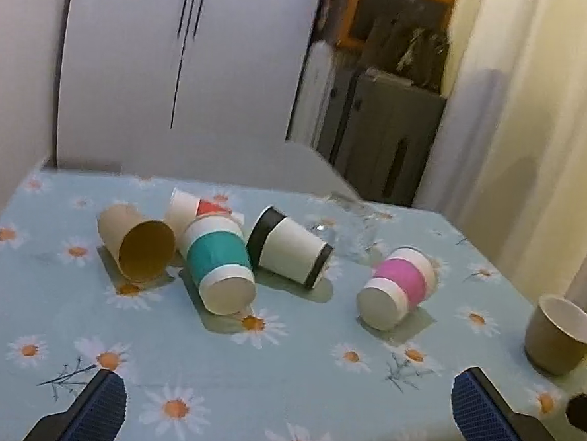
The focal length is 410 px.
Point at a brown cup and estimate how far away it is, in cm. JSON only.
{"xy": [562, 334], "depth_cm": 40.2}
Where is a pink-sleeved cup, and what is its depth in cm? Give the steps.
Location: (405, 278)
Edge pixels: (375, 268), (413, 309)
Apparent size = sqrt((413 - 375)^2 + (309 - 268)^2) = 56 px
Physical size ≈ 6.3 cm
Distance = focal length * physical size / apparent size = 410 * 6.3 / 56 = 46.1 cm
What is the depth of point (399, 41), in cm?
121.2
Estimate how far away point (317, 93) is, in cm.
155.1
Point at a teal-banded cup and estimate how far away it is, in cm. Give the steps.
Location: (210, 244)
Edge pixels: (201, 215), (237, 312)
Apparent size = sqrt((237 - 201)^2 + (312 - 215)^2) = 103 px
Physical size ≈ 11.1 cm
Distance = focal length * physical size / apparent size = 410 * 11.1 / 103 = 44.2 cm
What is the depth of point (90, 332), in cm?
33.9
